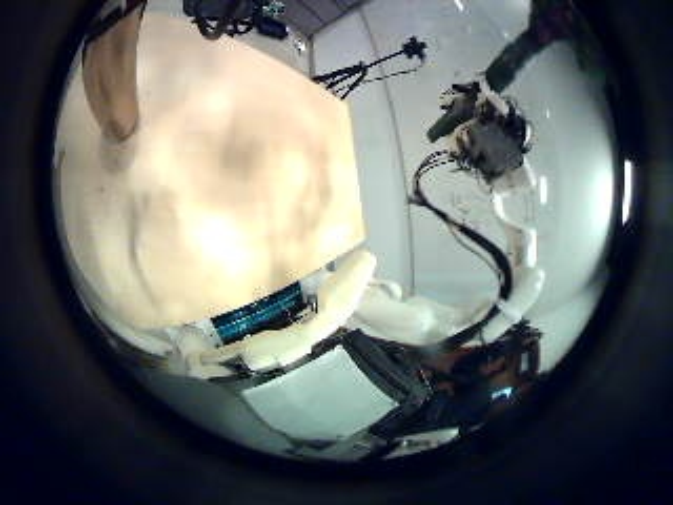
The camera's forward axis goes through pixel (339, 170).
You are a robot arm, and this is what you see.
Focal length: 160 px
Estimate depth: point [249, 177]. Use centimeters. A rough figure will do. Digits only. 38
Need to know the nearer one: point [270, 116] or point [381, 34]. point [270, 116]
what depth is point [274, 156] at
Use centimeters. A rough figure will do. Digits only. 46
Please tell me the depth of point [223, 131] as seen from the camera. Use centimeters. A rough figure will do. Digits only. 34
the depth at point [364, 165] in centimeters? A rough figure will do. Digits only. 132
